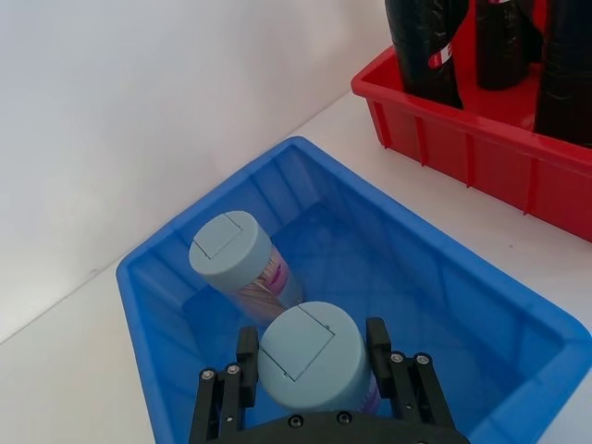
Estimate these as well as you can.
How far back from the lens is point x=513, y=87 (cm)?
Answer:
The depth is 33.8 cm.
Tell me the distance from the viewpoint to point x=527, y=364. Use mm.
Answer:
182 mm.
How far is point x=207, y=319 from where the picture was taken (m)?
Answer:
Point x=207, y=319 sits about 0.296 m away.
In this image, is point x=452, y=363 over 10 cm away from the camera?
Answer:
Yep
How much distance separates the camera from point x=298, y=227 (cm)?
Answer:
Its depth is about 32.4 cm.
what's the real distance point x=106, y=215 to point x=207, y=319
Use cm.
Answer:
About 15.7 cm.
